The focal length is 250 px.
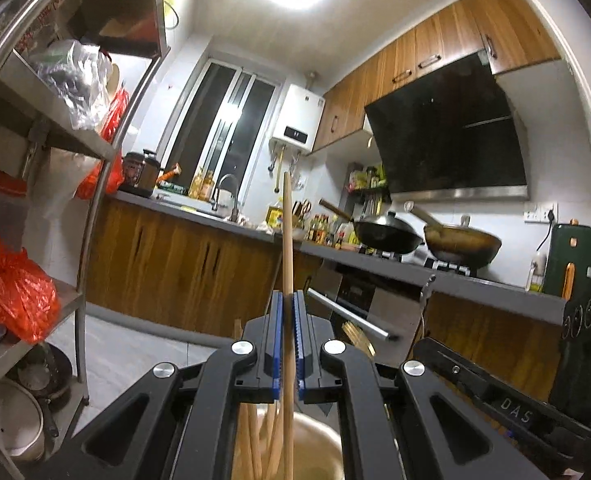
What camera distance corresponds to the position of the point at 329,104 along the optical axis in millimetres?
1918

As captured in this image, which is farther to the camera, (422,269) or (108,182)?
(108,182)

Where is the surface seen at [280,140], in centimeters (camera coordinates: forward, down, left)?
(191.6, -80.0, 11.7)

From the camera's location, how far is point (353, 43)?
155.6 cm

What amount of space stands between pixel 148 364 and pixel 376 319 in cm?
108.3

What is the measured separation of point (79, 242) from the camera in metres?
1.05

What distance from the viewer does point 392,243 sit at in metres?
1.08

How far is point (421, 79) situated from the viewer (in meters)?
0.93

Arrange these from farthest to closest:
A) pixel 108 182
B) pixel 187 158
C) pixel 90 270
pixel 187 158
pixel 90 270
pixel 108 182

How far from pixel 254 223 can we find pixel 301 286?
0.95 metres

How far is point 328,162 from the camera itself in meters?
1.95

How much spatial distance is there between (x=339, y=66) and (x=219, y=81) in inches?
44.22

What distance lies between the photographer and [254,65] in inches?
76.99

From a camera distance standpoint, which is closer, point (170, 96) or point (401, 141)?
point (401, 141)

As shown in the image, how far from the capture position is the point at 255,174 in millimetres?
2009

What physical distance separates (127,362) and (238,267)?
833 mm

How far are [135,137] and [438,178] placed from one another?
6.546 feet

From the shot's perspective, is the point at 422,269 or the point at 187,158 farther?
the point at 187,158

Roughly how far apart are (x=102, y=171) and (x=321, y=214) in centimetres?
154.3

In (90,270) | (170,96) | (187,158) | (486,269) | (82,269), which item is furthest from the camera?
(187,158)

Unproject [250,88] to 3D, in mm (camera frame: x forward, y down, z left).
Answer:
(2047, -1426, 408)

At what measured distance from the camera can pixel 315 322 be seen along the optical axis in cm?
9.8

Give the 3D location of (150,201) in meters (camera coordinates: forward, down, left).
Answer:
(1.202, -0.211, 0.787)
